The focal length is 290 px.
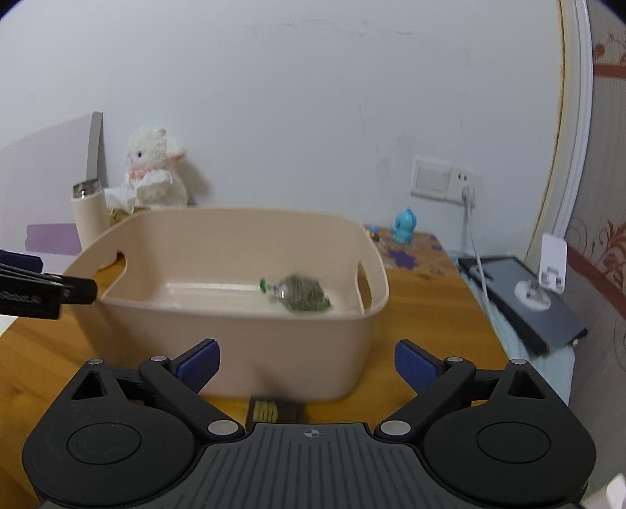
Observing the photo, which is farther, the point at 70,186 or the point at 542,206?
the point at 542,206

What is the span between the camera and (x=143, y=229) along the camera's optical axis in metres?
0.33

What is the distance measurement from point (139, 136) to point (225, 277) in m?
0.38

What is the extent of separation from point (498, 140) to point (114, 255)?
2.516 feet

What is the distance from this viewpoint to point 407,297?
1.346 feet

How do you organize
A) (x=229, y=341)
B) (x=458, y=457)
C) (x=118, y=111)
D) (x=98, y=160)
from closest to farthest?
(x=458, y=457) < (x=229, y=341) < (x=118, y=111) < (x=98, y=160)

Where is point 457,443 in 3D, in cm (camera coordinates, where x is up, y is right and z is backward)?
(-3.6, 3.0, -4.7)

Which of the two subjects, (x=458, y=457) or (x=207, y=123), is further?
(x=207, y=123)

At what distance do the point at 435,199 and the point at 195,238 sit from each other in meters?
0.52

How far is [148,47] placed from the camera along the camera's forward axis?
1.451 feet

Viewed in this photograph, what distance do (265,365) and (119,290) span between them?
218 millimetres

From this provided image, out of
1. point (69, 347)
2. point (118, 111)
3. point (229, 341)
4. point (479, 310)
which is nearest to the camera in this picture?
point (229, 341)

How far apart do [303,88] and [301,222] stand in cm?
35.2

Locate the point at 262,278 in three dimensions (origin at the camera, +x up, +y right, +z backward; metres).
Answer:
(-0.009, -0.063, -0.384)

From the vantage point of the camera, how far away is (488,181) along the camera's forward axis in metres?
0.58

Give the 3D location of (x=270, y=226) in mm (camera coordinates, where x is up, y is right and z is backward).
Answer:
(56, -49, -354)

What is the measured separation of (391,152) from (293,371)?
0.52m

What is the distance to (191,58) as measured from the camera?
0.47m

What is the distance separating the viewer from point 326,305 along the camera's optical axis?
359mm

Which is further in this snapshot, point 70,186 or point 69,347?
point 70,186

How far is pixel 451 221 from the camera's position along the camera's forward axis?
2.098 feet

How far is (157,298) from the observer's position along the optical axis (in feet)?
1.18

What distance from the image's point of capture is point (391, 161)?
22.83 inches
